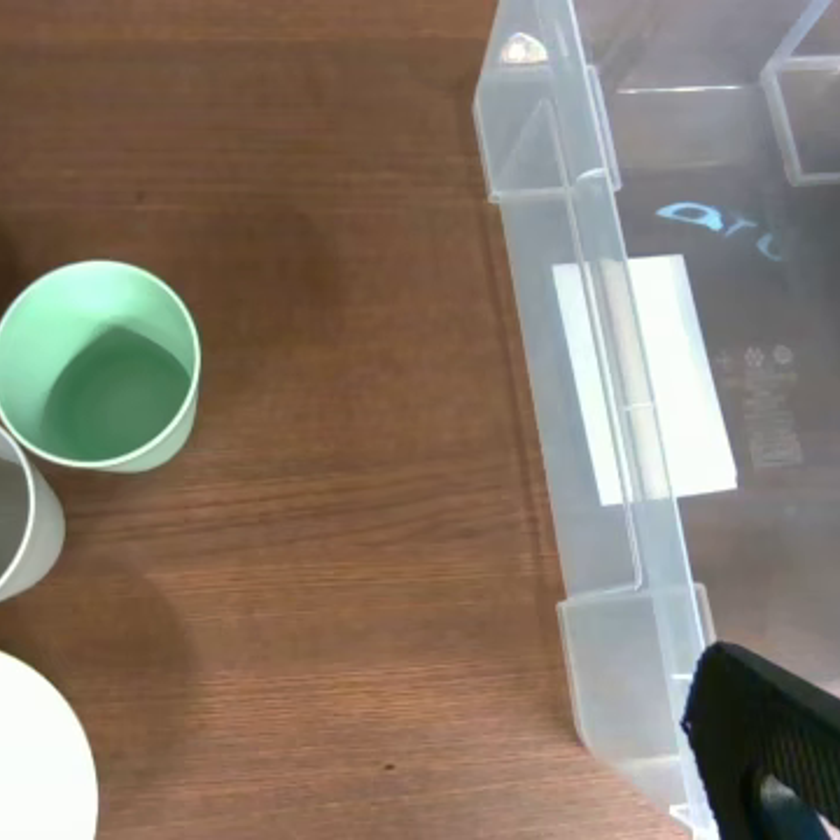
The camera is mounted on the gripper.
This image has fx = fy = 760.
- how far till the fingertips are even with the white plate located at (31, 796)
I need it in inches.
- 5.4 inches.
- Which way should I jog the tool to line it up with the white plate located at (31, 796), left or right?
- Left.
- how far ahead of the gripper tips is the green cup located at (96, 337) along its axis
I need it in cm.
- 24.7 centimeters.
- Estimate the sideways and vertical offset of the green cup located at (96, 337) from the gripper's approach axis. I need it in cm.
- 10.6 centimeters left; 4.1 centimeters down.
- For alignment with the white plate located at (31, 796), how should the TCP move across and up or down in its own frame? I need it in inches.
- 4.9 inches left; 7.8 inches down.
